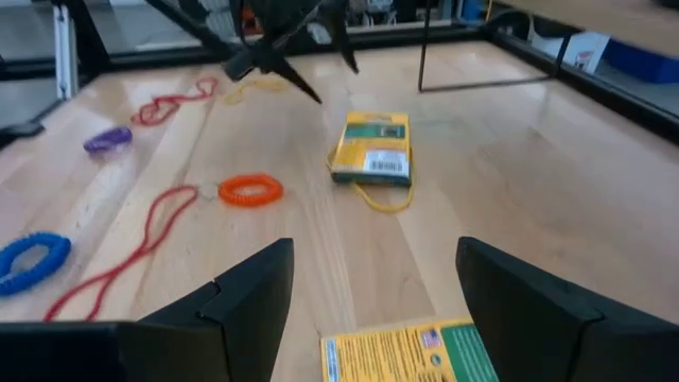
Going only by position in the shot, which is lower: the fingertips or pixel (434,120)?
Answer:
The fingertips.
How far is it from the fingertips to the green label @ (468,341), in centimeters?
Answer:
11.3 centimeters.
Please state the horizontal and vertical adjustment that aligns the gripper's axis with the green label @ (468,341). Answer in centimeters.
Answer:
5.8 centimeters to the right, 8.4 centimeters down.
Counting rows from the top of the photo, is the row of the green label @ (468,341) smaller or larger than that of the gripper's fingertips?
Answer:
Larger.
